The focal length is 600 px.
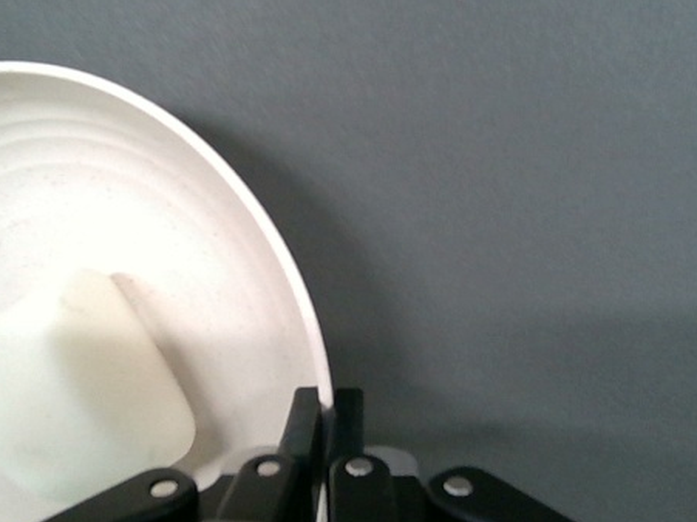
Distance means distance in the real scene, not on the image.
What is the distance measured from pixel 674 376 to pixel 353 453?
11.1 cm

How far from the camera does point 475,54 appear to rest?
0.177 m

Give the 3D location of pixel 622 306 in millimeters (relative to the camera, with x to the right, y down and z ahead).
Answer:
(83, 14, 181)

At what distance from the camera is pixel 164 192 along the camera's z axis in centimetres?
16.9

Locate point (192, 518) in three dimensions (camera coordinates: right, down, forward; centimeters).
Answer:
(-2.9, 4.8, 11.5)

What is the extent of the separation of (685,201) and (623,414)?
68 mm

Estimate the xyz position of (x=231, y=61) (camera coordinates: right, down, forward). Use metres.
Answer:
(-0.038, -0.064, 0.188)

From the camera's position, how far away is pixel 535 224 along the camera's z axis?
0.182 metres

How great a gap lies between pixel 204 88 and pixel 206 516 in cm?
13.0

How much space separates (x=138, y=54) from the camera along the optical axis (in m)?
0.193

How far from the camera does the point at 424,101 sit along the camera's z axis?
0.181 meters

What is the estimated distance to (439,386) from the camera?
0.635 ft

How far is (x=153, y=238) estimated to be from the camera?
0.572 feet

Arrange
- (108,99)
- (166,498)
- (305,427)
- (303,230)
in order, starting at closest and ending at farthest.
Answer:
(166,498), (305,427), (108,99), (303,230)

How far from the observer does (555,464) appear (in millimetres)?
192

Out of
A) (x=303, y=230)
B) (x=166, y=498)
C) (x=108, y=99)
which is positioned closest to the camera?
(x=166, y=498)

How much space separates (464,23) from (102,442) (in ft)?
0.533

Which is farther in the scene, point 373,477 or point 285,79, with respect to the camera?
point 285,79

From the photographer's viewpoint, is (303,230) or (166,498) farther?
(303,230)

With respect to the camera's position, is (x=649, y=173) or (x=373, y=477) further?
(x=649, y=173)

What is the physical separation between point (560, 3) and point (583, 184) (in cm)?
5.4

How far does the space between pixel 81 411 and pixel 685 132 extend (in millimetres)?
193

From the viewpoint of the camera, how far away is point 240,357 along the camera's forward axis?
0.174 metres
